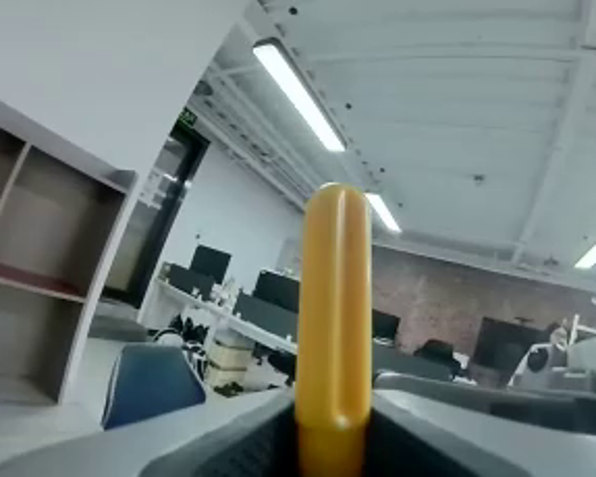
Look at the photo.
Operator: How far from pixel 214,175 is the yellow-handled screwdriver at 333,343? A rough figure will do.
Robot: Approximately 14 feet.
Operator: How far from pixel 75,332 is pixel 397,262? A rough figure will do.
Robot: Approximately 16 feet.
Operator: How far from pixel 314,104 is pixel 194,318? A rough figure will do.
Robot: Approximately 9 feet.
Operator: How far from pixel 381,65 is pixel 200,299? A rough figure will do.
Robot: Approximately 9 feet.
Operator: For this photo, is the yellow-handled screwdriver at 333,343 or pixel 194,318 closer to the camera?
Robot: The yellow-handled screwdriver at 333,343.
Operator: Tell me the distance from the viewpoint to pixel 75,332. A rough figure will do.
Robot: Approximately 2 feet.
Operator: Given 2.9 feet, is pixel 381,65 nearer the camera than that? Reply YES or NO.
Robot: NO.
